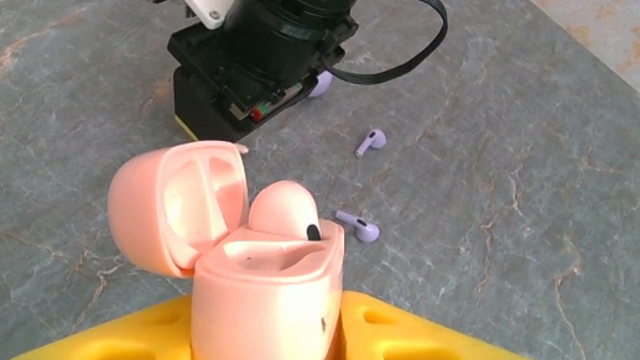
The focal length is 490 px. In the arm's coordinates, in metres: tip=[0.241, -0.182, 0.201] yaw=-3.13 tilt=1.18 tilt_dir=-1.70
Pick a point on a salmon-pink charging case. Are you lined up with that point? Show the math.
Salmon-pink charging case: at (192, 180)
Going straight down, the gripper lands at: (271, 317)
Offset right in the image: about -0.021 m
Offset up in the image: about 0.015 m
Image right, in the arm's axes = (cos(yaw), sin(yaw)) = (cos(-3.13), sin(-3.13)) = (-1.000, -0.012)
Image up, in the arm's axes = (-sin(yaw), cos(yaw)) = (0.012, -1.000)
Move = offset right * image right + offset up * image up = -0.021 * (-1.000, -0.012) + 0.015 * (0.012, -1.000) = (0.021, -0.015) m
Goal = tip + move = (0.241, -0.182) + (0.021, -0.015) = (0.262, -0.197) m
Length of the move = sqrt(0.021^2 + (-0.015)^2) = 0.026 m
Lined up (within 0.02 m)? 0.026 >= 0.02, so no
